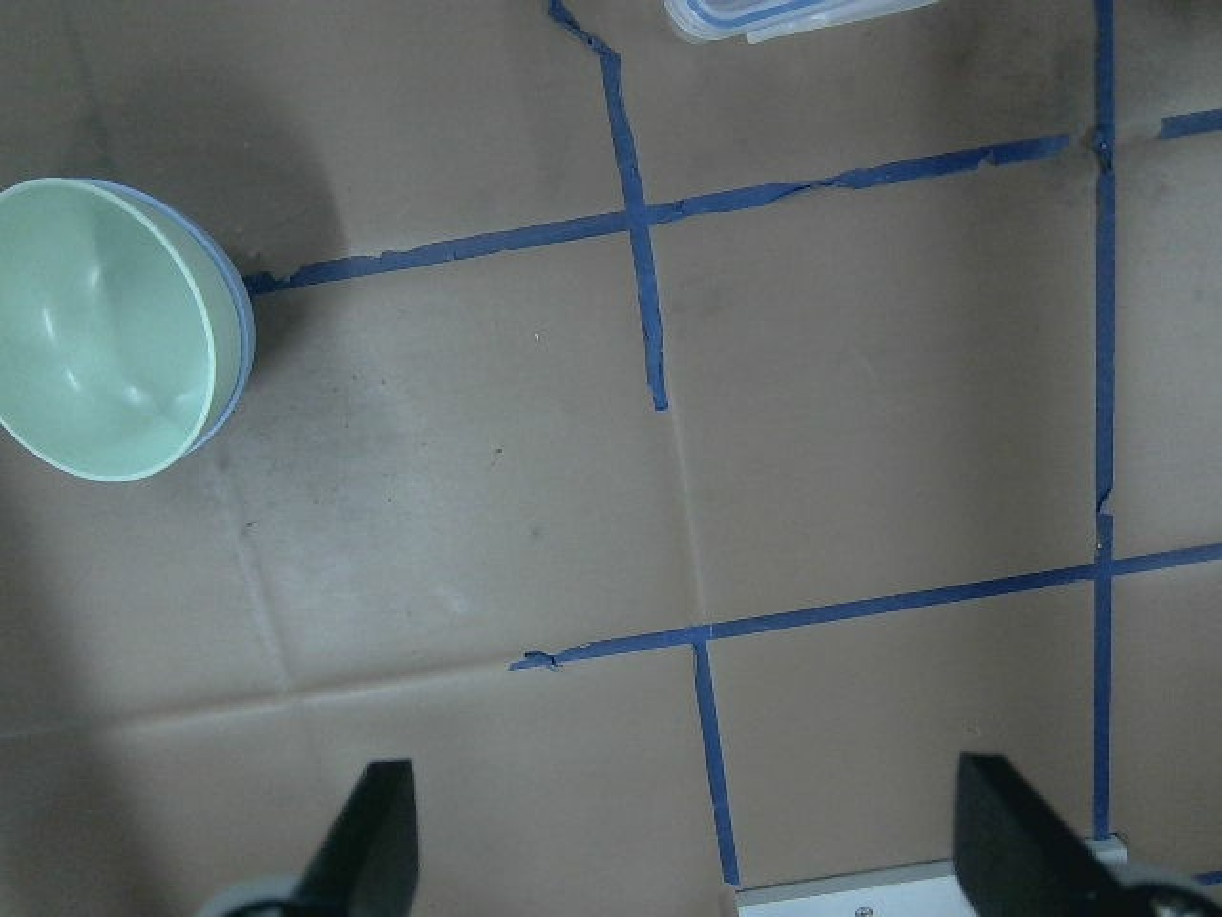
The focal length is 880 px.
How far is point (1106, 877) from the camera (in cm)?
11.2
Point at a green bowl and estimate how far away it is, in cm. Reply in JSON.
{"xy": [125, 306], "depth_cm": 44.6}
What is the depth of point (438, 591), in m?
0.506
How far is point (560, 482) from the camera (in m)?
0.487
